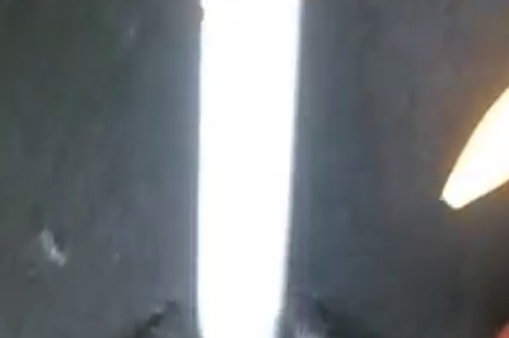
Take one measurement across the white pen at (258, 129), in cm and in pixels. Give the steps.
Real span ≈ 1.4 cm
Opposite edges: (199, 128), (293, 130)
Span in pixels = √((293 - 199)² + (130 - 128)²) = 94 px
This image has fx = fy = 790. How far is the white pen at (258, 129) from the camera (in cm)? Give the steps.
Distance = focal length × real span / span in pixels = 790 × 1.4 / 94 = 11.8 cm
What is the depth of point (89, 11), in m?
0.125
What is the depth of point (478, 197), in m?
0.137
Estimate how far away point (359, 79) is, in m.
0.130
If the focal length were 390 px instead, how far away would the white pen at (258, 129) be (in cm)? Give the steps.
Distance = focal length × real span / span in pixels = 390 × 1.4 / 94 = 5.8 cm
